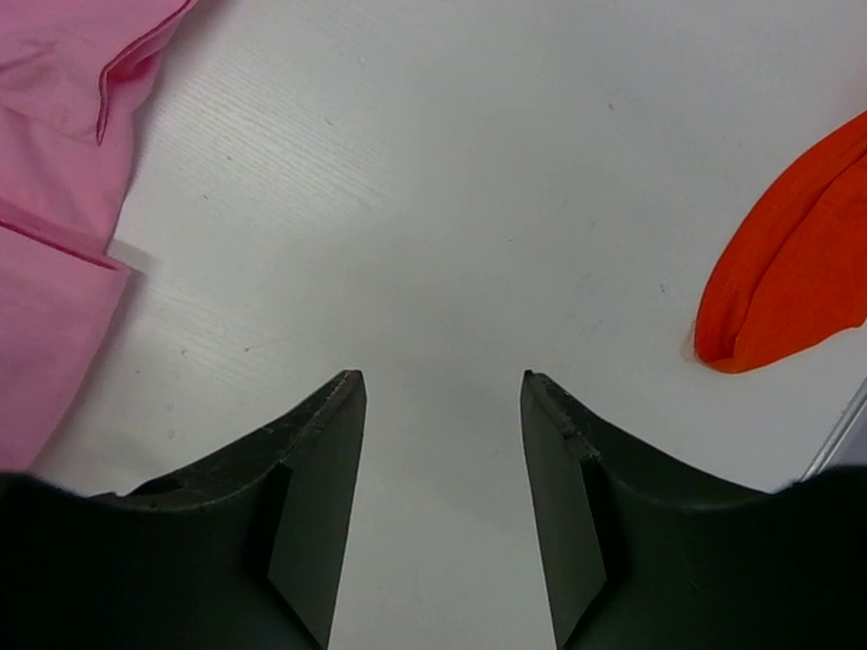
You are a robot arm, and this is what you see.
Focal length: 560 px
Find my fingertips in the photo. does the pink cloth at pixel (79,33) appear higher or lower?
Higher.

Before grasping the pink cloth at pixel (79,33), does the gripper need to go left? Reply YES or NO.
YES.

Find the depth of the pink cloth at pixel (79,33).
Approx. 289 mm.

